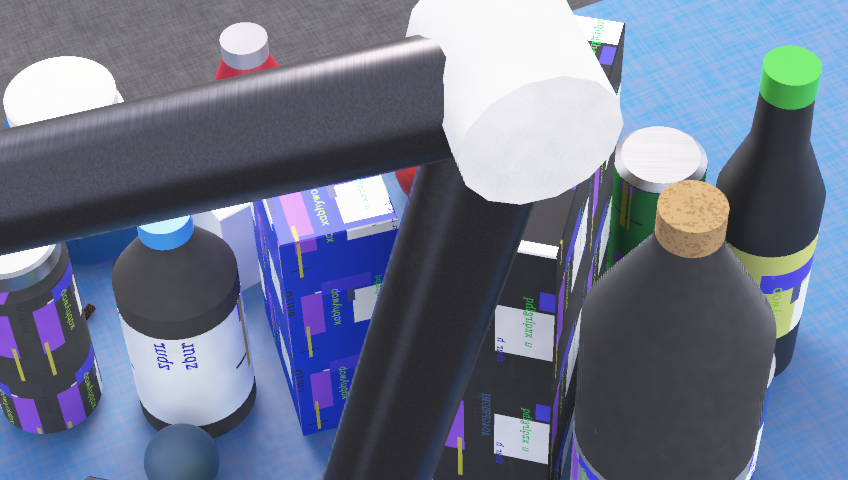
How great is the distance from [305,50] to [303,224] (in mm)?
1322

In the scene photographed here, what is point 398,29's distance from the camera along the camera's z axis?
2266 millimetres

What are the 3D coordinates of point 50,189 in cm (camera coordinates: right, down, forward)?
(-13.2, -1.8, 63.8)

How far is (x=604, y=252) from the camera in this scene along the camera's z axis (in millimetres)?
1050

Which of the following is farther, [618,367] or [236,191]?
[618,367]

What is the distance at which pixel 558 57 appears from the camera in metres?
0.595

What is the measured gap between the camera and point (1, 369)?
40.15 inches

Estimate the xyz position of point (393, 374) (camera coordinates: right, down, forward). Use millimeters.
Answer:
(-12, 53, 707)

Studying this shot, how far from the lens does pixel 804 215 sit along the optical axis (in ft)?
3.204

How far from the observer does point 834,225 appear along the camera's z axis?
3.811 ft

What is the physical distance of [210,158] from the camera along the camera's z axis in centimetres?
62.7

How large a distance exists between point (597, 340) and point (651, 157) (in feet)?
0.799

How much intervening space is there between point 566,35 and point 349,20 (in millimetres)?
1691

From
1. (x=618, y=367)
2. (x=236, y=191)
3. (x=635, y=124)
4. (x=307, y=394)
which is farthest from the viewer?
(x=635, y=124)

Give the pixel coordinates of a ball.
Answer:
[181, 454]

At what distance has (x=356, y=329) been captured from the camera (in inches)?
39.48

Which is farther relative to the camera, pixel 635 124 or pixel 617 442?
pixel 635 124

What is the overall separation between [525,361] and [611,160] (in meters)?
0.154
